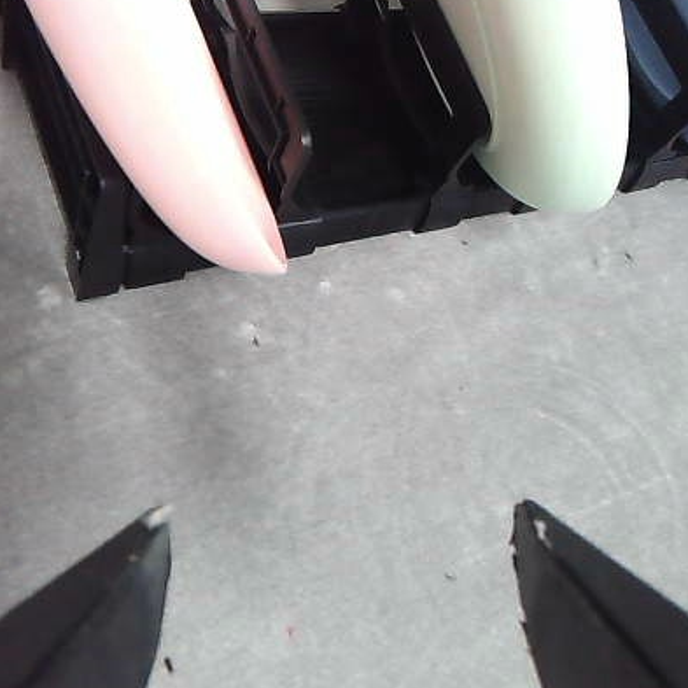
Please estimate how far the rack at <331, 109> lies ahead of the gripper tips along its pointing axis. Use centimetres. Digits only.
28.4

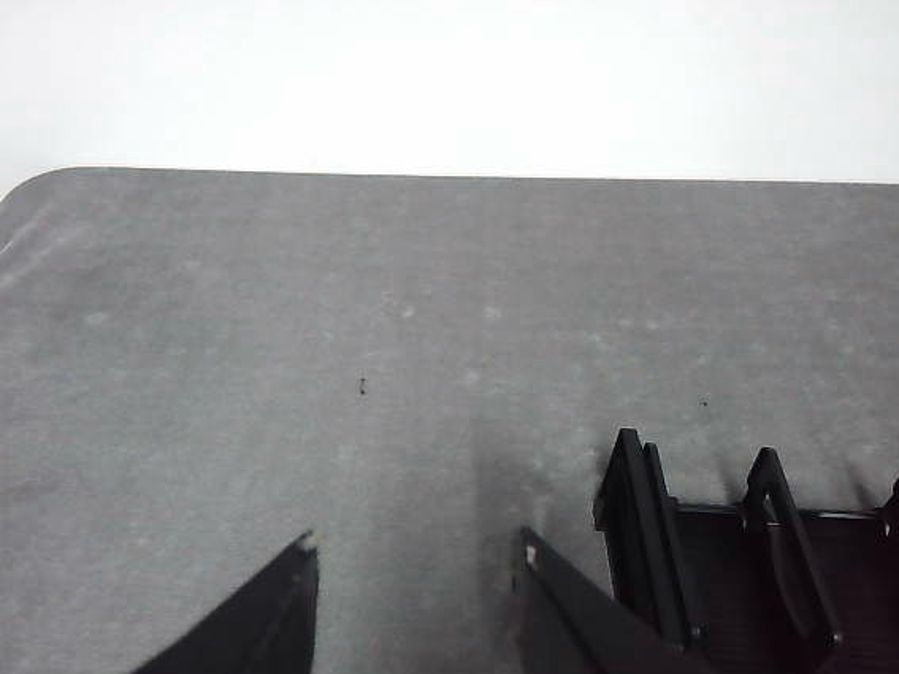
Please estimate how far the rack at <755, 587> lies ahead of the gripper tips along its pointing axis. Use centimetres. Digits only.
22.8

